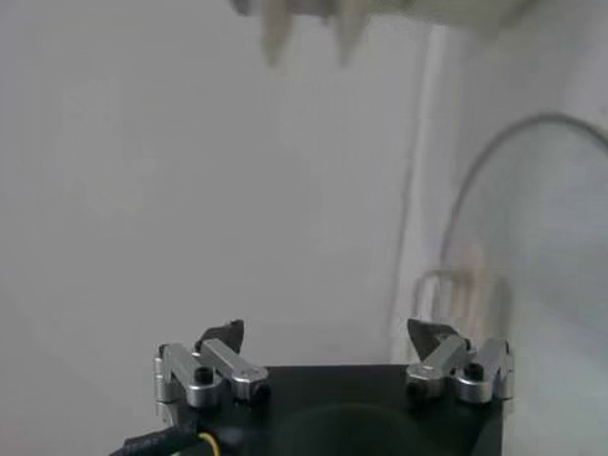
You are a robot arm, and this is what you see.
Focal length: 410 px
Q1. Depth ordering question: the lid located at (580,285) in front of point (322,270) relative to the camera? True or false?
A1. true

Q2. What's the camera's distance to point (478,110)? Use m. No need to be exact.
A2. 0.39

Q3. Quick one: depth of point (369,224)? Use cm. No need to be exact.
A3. 64

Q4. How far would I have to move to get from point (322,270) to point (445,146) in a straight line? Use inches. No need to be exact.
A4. 11

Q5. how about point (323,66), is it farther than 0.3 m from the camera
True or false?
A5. true

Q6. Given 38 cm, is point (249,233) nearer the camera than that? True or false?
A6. false

